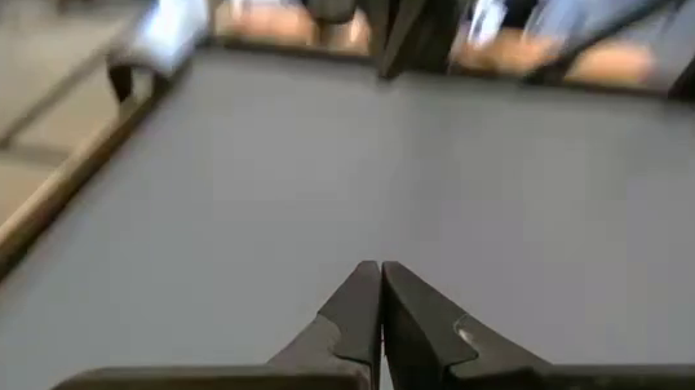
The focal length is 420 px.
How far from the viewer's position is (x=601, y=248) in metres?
0.419

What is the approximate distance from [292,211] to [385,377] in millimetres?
194

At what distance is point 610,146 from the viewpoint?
54.1 centimetres

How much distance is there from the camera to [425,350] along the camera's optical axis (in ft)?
0.216

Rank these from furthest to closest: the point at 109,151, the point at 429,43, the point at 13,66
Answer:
the point at 13,66 → the point at 109,151 → the point at 429,43

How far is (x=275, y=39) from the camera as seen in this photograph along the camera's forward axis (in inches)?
27.22

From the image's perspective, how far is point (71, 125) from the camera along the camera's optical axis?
1.859 metres

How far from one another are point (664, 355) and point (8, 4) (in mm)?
3541

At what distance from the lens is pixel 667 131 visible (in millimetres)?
572

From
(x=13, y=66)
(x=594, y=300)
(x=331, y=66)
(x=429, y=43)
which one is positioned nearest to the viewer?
(x=429, y=43)

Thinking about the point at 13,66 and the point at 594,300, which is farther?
the point at 13,66

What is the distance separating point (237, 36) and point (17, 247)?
456 mm

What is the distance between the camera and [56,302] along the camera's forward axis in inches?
13.80

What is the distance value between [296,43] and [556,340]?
566mm

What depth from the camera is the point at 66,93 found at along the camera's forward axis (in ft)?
6.745

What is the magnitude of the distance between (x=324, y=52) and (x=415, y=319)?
65.2 cm

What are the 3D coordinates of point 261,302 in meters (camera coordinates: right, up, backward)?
(-0.075, -0.094, -0.360)

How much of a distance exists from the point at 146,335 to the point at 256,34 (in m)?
0.534

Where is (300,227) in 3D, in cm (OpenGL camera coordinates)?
(-4.8, -3.3, -42.2)

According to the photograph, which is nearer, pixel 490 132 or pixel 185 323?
pixel 185 323

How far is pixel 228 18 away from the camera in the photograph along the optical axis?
757 mm

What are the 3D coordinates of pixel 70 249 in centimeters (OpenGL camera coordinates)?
(-26.6, -5.3, -39.1)

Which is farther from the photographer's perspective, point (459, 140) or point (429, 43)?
point (459, 140)
